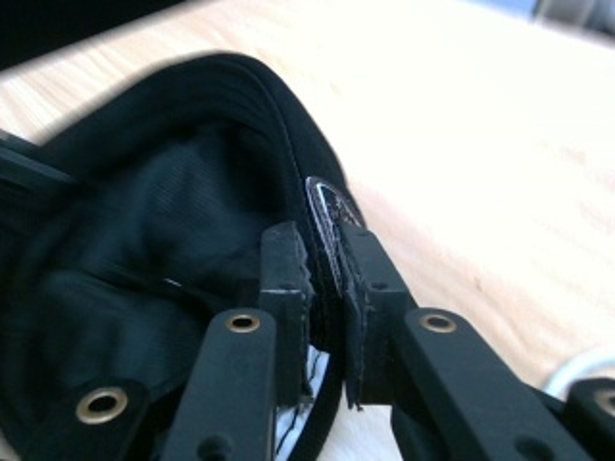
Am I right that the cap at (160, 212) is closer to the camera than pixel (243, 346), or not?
No
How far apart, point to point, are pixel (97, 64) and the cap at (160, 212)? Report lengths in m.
Around 0.258 metres
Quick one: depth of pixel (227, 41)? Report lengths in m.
Around 0.409 metres
